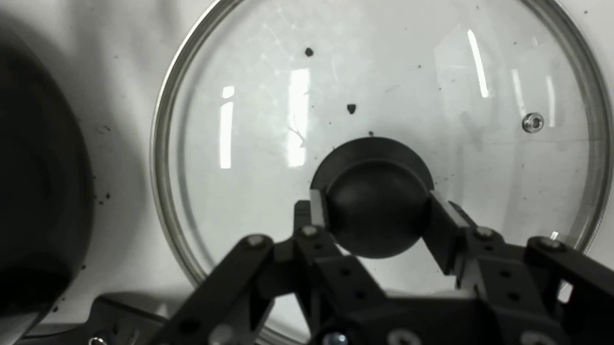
Q1. What's the distance from my viewpoint to the small metal fitting at column 532, row 122 (centimeters)? Roughly is fine. Answer in JSON.
A1. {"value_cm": 19}

Q2. is pixel column 427, row 183 closer than 9 cm to the camera
Answer in JSON.
A2. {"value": false}

Q3. How far does pixel column 70, row 258 sit from the small metal fitting at column 532, row 122 (centimeters)? Roughly is fine. Answer in JSON.
A3. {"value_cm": 28}

Q4. Range to pixel column 440, row 64 (centimeters)? Roughly is fine. Answer in JSON.
A4. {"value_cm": 19}

